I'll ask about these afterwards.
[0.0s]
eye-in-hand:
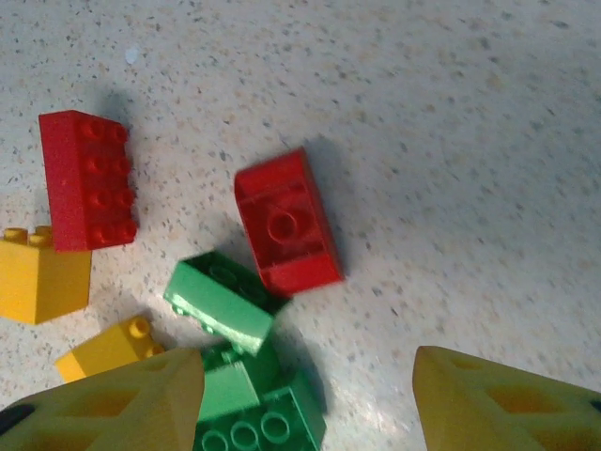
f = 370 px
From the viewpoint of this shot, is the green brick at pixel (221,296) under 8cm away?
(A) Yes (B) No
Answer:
(B) No
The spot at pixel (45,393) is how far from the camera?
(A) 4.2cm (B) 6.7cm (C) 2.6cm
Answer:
(B) 6.7cm
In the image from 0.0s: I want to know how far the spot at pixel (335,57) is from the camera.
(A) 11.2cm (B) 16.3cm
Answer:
(B) 16.3cm
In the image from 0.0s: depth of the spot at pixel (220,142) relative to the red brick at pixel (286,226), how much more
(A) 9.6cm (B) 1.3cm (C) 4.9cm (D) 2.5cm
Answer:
(D) 2.5cm
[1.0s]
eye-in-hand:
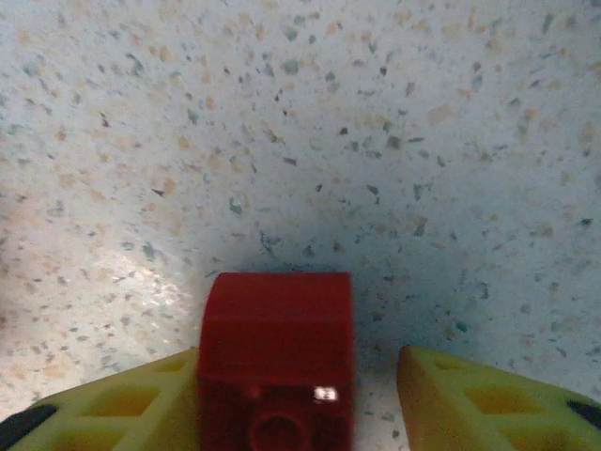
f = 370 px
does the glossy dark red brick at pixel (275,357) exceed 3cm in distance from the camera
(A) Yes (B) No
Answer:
(A) Yes
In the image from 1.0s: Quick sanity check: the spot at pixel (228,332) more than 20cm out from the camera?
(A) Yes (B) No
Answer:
(B) No
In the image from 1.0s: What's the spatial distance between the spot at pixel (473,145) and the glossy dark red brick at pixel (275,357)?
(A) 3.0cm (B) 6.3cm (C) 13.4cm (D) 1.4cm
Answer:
(B) 6.3cm
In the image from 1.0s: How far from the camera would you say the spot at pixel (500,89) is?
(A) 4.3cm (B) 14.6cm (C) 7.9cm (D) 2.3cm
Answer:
(C) 7.9cm
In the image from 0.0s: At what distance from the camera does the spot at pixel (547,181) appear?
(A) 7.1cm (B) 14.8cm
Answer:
(B) 14.8cm
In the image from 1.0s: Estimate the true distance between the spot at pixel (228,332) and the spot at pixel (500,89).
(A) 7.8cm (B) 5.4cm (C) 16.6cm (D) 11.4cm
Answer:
(A) 7.8cm
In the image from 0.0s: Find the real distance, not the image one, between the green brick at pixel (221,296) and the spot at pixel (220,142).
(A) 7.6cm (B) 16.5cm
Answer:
(A) 7.6cm
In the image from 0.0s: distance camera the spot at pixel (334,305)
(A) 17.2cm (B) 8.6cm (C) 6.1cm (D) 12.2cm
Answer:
(A) 17.2cm
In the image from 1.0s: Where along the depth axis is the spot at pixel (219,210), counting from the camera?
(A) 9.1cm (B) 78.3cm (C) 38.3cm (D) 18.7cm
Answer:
(A) 9.1cm
